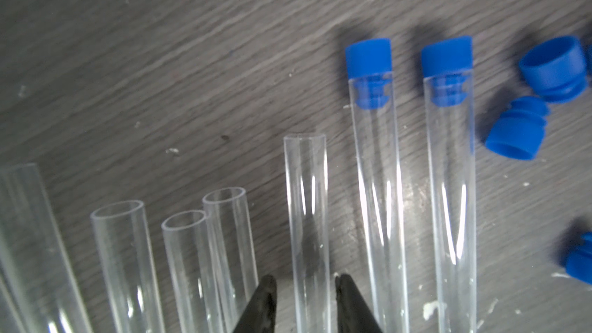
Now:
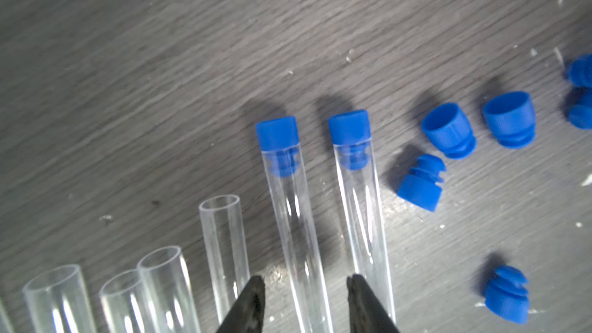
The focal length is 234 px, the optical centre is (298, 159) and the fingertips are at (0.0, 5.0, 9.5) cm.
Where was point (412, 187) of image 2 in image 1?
[509, 130]
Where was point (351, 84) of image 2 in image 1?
[445, 15]
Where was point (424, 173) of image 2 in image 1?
[525, 115]
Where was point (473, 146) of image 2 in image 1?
[581, 88]
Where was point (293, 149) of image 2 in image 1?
[386, 76]
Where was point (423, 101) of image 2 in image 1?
[521, 39]
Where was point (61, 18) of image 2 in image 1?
out of view
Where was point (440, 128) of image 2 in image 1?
[547, 62]
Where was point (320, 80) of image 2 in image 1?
[411, 8]
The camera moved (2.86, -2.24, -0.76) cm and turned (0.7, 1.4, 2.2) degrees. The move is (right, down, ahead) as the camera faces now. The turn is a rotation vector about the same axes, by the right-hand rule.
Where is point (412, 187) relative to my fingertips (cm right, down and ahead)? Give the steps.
Match in image 1: (509, 130)
Lens distortion: small
Without the rotation = (509, 130) rotated by (-0.7, -1.4, -2.2) degrees = (497, 126)
Shift in x = 497 − 412 = 85 px
Pixels from centre = 497 − 298 = 199 px
Depth = (focal length × move right − pixels from centre × move ahead) ÷ shift = (234 × 2.86 − 199 × (-0.76)) ÷ 85 = (669.24 − (-151.24)) ÷ 85 = 820.48 ÷ 85 = 9.7 cm
Right of the camera = (x − centre x) × depth ÷ focal length = (412 − 298) × 9.7 ÷ 234 = 4.7 cm
Down from the camera = (y − centre y) × depth ÷ focal length = (187 − 159) × 9.7 ÷ 234 = 1.2 cm
From the fingertips = (right, down, depth) − fingertips = (4.7, 1.2, 9.7) − (0.0, 5.0, 9.5) = (4.7, -3.8, 0.2) cm
Between the fingers? no
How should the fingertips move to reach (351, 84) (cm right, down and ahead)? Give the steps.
Match in image 1: (445, 15)
Lens distortion: small
Without the rotation = (445, 15) rotated by (-0.7, -1.4, -2.2) degrees = (431, 16)
Shift in x = 431 − 351 = 80 px
Pixels from centre = 431 − 298 = 133 px
Depth = (focal length × move right − pixels from centre × move ahead) ÷ shift = (234 × 2.86 − 133 × (-0.76)) ÷ 80 = (669.24 − (-101.08)) ÷ 80 = 770.32 ÷ 80 = 9.6 cm
Right of the camera ≈ 2.2 cm
Down from the camera ≈ -2.9 cm
From the fingertips = (right, down, depth) − fingertips = (2.2, -2.9, 9.6) − (0.0, 5.0, 9.5) = (2.2, -7.9, 0.1) cm
Between the fingers? no
